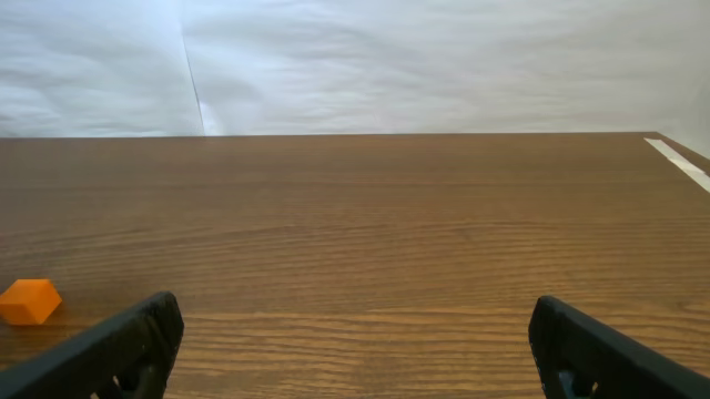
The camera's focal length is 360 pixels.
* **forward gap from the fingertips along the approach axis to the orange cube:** 0.142 metres
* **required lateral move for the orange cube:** left
